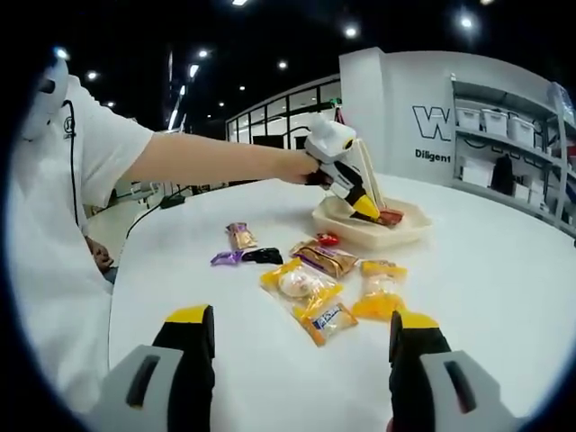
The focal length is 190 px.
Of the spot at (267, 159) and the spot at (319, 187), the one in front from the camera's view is the spot at (267, 159).
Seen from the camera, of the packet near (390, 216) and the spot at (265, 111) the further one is the spot at (265, 111).
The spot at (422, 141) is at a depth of 1.99 m.
